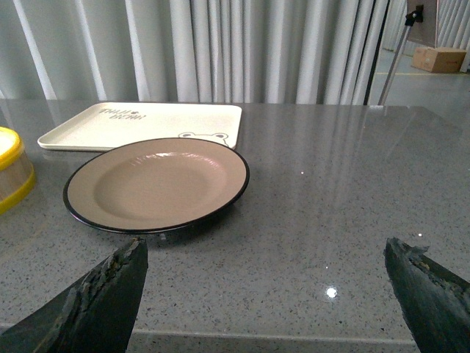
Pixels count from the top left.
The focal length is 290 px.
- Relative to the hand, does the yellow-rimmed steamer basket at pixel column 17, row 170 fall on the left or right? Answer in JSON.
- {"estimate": "left"}
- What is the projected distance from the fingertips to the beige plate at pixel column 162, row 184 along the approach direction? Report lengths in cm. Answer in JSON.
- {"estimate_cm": 26.8}
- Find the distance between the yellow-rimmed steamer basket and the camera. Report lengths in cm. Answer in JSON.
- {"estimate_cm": 39.4}
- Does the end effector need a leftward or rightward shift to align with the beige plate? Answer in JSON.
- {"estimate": "left"}
